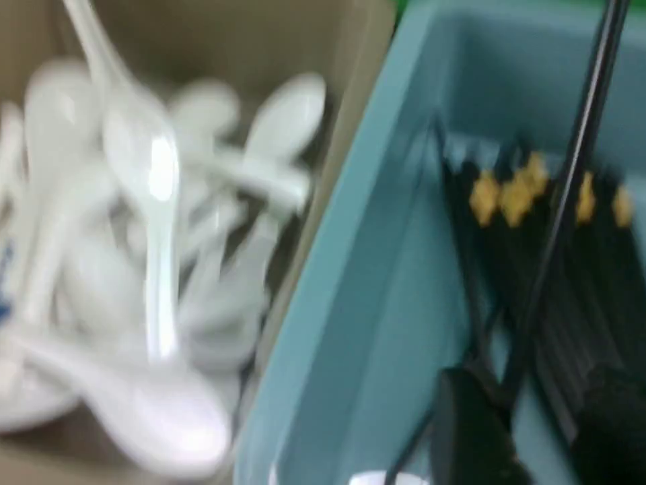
Camera distance of the surface at 641,201? Answer in inches. Tell me briefly.
It's about 13.2 in away.
Depth reading at the surface at 481,155? Answer in inches. Tell me briefly.
Close to 14.1 in.
From where this photo was taken, how far away is the surface at 19,366? Answer in inches. Tell me briefly.
That's 9.5 in.
Who's closer to the camera, the surface at 76,157 or the surface at 91,442? Tell me briefly.
It's the surface at 91,442.
Tell me the distance from the viewpoint to the surface at 282,205. Answer in inches. Tell me briefly.
About 12.0 in.
what is distance between the surface at 641,201 and the surface at 76,157
Answer in inches. Tell me briefly.
approx 11.7 in
